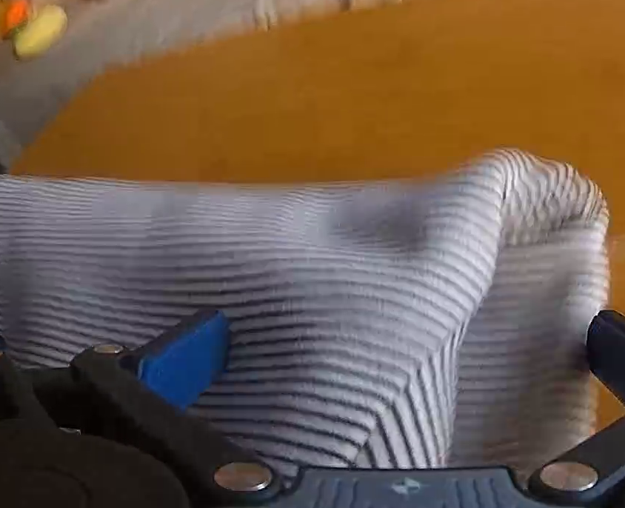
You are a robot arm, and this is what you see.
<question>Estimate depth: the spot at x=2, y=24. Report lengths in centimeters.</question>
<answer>It's roughly 158.8 cm from the lens.</answer>
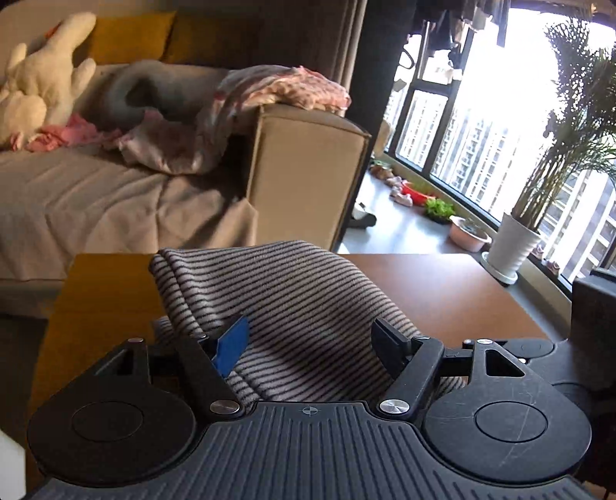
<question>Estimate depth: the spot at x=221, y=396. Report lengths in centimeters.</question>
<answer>It's roughly 6.5 cm from the lens.</answer>
